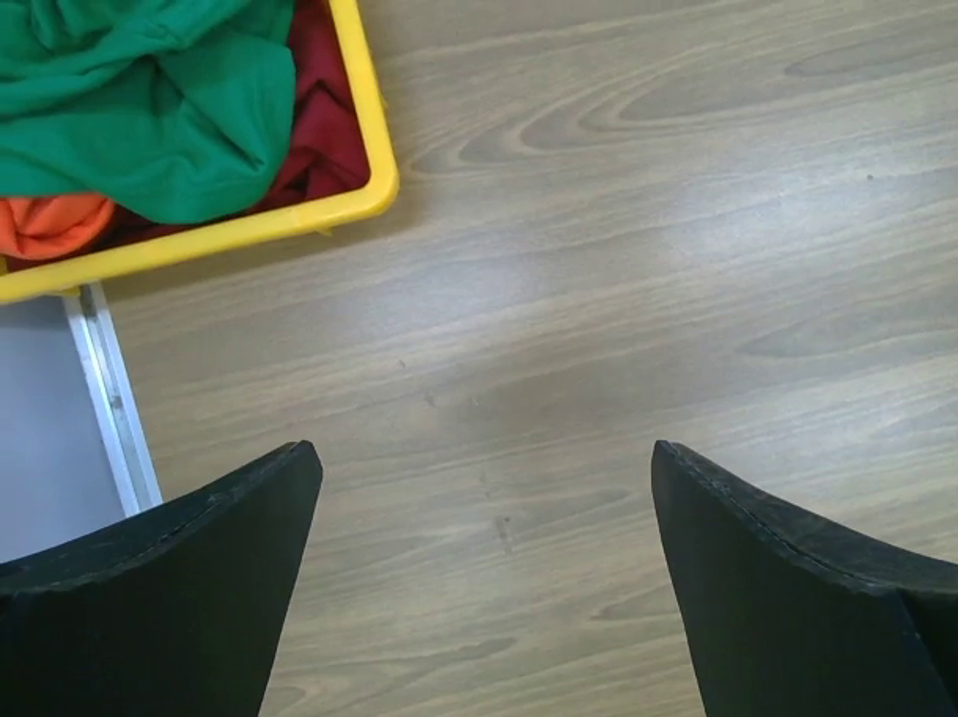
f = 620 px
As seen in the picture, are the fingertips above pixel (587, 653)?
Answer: yep
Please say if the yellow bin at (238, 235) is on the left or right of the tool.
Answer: left
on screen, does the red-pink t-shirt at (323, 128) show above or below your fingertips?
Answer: above
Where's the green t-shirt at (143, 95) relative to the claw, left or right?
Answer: left
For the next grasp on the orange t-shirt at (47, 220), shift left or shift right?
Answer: left
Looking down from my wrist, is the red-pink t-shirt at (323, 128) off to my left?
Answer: yep
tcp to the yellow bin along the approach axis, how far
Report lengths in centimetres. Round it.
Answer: roughly 16 cm
